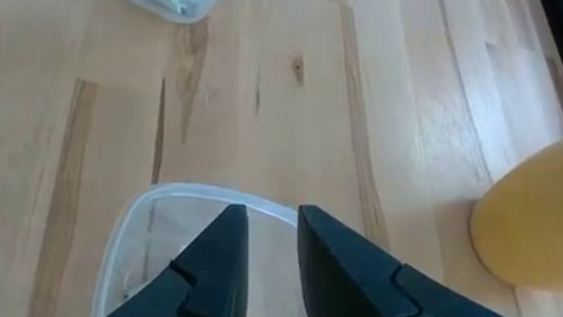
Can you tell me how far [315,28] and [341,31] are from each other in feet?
0.071

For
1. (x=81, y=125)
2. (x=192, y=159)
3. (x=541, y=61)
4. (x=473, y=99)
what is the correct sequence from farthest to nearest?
(x=541, y=61), (x=473, y=99), (x=192, y=159), (x=81, y=125)

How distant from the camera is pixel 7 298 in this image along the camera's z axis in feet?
0.582

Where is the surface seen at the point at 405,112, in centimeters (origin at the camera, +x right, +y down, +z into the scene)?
(8.2, -3.1, 32.7)

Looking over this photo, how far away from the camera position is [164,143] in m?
0.236

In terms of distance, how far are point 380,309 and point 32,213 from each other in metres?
0.174

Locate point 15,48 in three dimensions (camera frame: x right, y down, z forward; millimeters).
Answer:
(-130, -53, 218)

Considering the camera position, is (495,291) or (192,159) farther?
(495,291)

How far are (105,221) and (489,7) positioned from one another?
1.250 feet

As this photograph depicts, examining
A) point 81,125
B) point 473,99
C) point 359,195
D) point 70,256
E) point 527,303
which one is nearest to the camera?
point 70,256

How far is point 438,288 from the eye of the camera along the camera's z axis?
0.072 metres

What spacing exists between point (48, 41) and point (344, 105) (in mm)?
176

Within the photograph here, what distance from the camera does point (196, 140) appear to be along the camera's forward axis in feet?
0.801

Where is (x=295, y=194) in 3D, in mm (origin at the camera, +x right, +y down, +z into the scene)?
(7, 19, 259)

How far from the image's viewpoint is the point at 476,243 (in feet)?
0.989

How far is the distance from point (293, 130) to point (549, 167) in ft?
0.445

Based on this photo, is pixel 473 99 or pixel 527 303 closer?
pixel 527 303

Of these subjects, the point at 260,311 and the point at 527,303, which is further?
the point at 527,303

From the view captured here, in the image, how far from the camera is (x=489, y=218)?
0.958 ft

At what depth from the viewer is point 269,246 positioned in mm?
239

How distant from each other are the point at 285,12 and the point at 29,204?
0.199 metres

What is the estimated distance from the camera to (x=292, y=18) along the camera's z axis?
0.314m

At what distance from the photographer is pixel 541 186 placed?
259 millimetres
